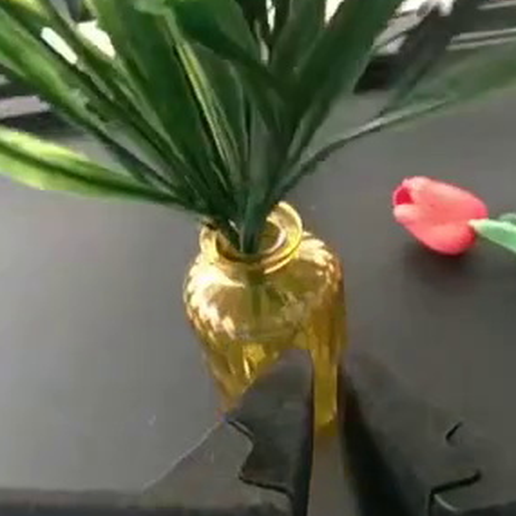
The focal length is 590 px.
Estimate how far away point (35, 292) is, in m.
0.32
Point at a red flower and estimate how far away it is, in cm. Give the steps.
Pixel: (435, 207)
Opposite edges: (396, 193), (475, 233)
Span in pixels = √((475 − 396)² + (233 − 193)²) = 89 px
Actual span ≈ 4.2 cm
Distance from the camera = focal length × actual span ÷ span in pixels = 590 × 4.2 ÷ 89 = 27.8 cm
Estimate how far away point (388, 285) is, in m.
0.29
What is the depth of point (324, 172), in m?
0.35
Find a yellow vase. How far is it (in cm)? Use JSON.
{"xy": [265, 297], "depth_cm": 18.3}
